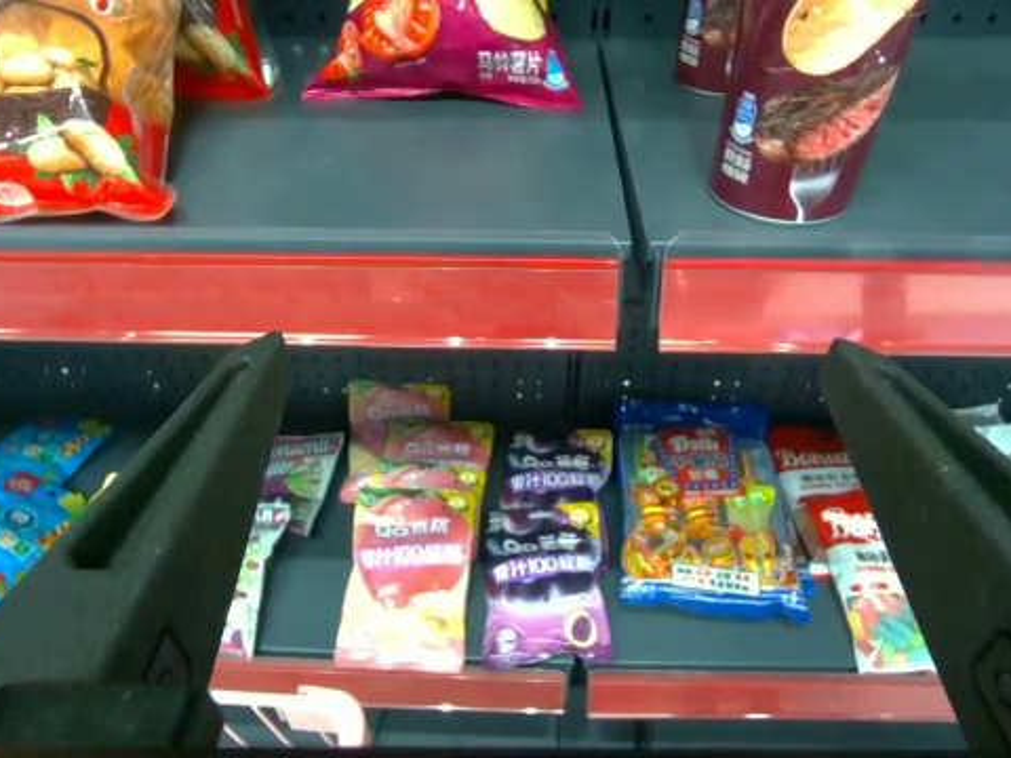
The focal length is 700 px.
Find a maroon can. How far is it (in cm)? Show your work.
Position in the image: (820, 51)
Edge pixels: (727, 85), (879, 118)
Size in pixels = √((879 - 727)² + (118 - 85)²) = 156 px
True size ≈ 6.4 cm
Depth = focal length · true size / size in pixels = 700 · 6.4 / 156 = 28.7 cm
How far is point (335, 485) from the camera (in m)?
0.711
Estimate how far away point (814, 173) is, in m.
0.300
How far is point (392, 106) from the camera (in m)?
0.426
